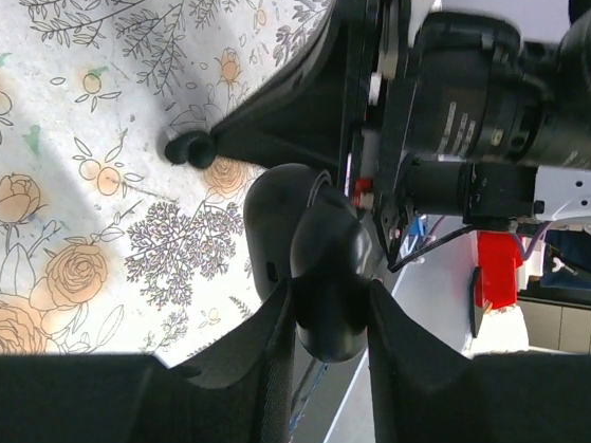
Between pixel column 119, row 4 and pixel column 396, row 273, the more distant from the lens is pixel column 396, row 273.
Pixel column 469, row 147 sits 8 in from the camera.
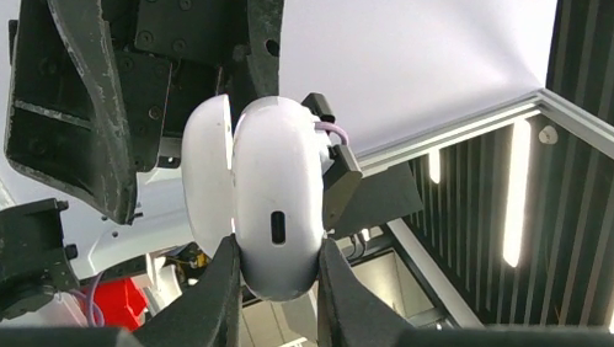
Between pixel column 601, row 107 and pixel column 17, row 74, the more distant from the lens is pixel column 601, row 107.
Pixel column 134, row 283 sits 39 in from the camera.
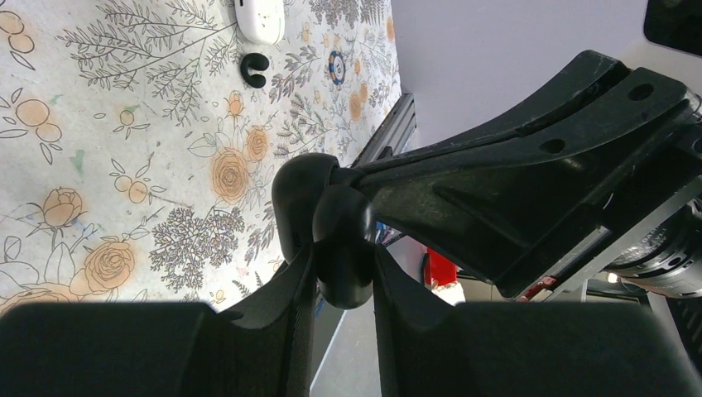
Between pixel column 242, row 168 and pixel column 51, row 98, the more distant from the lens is pixel column 242, row 168.
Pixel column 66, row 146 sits 7 in from the camera.
